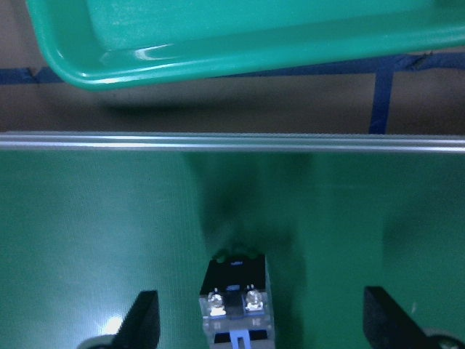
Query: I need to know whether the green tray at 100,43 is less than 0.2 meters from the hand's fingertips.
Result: yep
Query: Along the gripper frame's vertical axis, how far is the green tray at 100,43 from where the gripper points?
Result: up 0.130 meters
